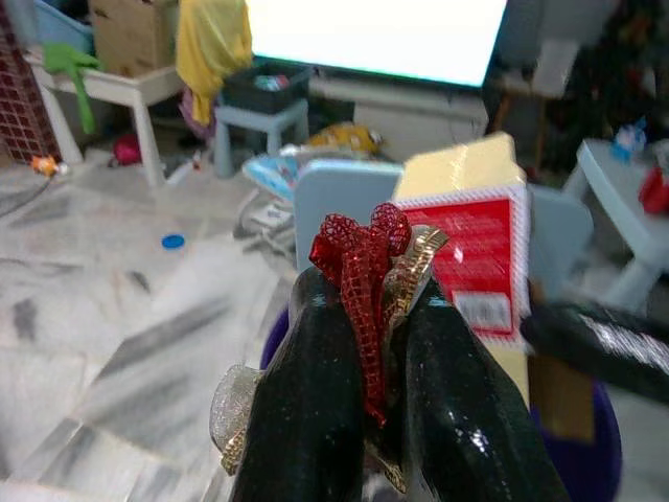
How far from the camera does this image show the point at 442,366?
6.1 centimetres

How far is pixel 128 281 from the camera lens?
1.09 metres

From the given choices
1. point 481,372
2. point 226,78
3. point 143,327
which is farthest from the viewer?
point 226,78

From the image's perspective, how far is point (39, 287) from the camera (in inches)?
41.17

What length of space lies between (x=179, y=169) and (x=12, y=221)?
523 mm

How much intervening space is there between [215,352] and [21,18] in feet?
3.99

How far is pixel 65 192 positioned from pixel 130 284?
523 millimetres

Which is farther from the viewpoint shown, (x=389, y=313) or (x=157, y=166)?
(x=157, y=166)

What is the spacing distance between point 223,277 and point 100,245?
373mm

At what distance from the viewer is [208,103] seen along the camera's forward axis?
1.37m

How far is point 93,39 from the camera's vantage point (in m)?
1.32

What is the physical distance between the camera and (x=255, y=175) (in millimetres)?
967

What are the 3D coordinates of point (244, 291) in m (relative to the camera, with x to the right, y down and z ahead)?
(-0.243, 0.107, 1.097)

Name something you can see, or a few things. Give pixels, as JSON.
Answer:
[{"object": "red mesh ribbon", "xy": [361, 275]}]

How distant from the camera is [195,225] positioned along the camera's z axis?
128.8 cm

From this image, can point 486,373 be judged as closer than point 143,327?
Yes

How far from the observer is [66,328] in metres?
0.97

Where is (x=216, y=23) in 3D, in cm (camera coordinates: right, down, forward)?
(-38.3, -71.6, 132.8)
